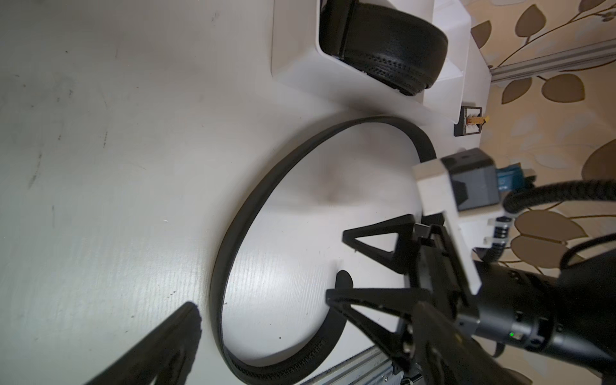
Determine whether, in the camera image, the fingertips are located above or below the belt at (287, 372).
Above.
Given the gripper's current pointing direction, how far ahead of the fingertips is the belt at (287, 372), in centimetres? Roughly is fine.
9
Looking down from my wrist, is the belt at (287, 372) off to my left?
Yes.
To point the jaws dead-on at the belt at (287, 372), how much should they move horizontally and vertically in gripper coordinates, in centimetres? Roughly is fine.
3 left; 23 down
